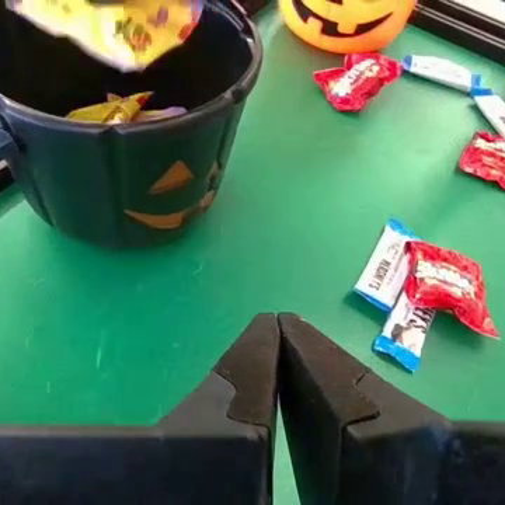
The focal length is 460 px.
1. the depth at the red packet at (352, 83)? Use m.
0.457m
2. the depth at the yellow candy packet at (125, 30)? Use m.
0.219m
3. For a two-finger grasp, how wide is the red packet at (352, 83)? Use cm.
7.4cm
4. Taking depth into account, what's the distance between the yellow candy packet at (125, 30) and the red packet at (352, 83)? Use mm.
300mm
